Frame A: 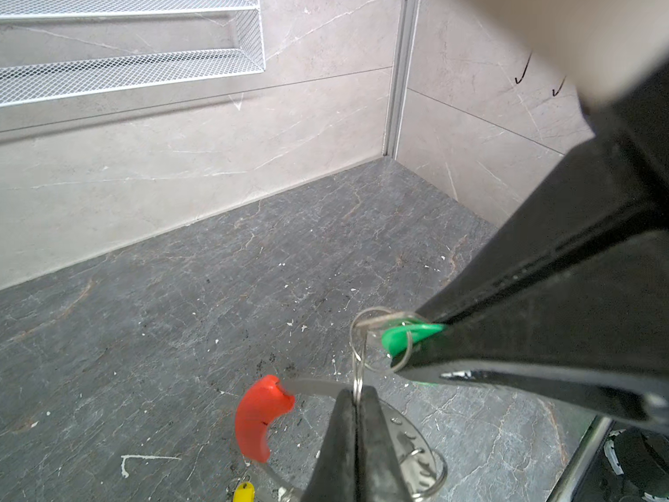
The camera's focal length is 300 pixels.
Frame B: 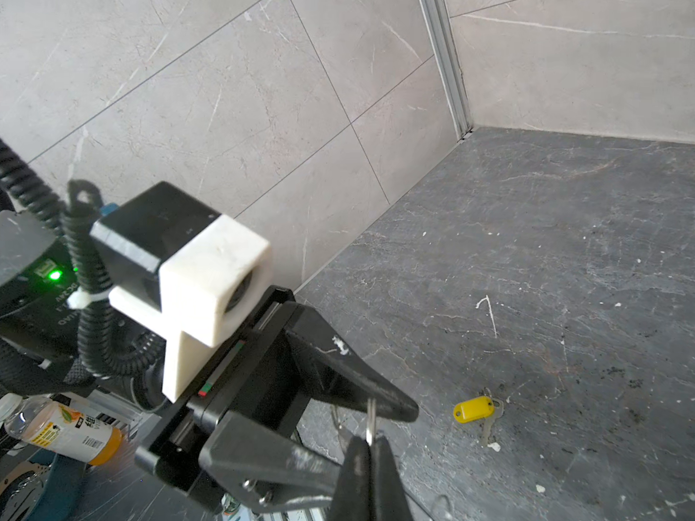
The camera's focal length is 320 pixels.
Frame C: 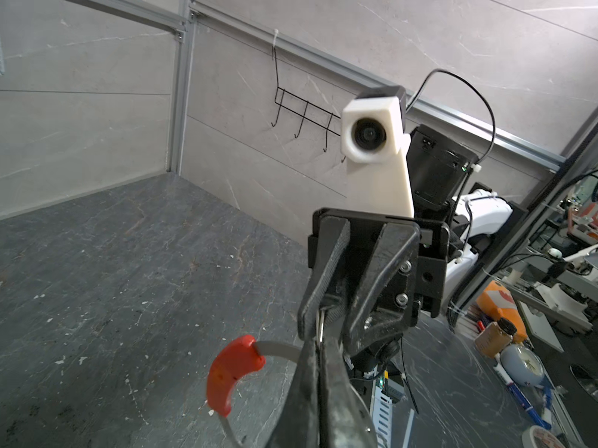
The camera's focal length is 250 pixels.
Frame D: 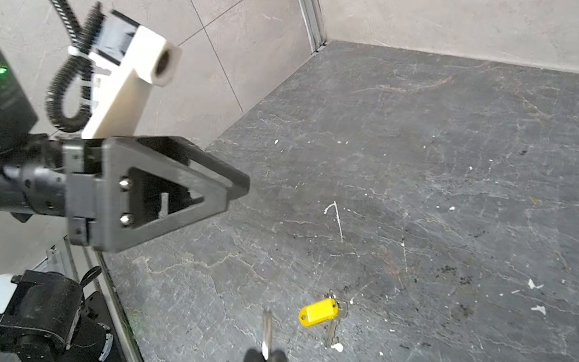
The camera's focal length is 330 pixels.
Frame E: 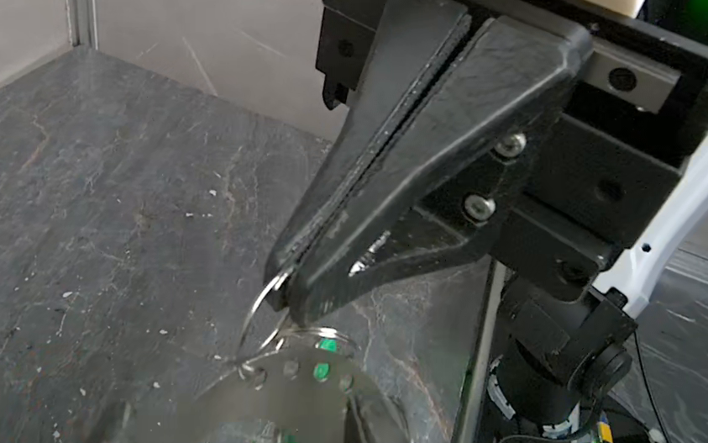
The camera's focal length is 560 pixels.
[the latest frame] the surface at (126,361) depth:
50 centimeters.
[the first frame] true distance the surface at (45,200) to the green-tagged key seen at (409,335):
69 centimeters.
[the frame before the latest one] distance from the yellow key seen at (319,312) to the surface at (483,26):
54 centimeters.
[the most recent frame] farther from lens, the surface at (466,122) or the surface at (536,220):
The surface at (536,220).
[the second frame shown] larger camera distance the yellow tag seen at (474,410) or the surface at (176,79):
The surface at (176,79).
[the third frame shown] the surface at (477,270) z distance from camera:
65 centimeters.
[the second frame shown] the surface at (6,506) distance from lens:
66 centimeters.
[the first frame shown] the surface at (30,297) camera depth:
54 centimeters.
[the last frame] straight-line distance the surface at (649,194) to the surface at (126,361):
46 centimeters.
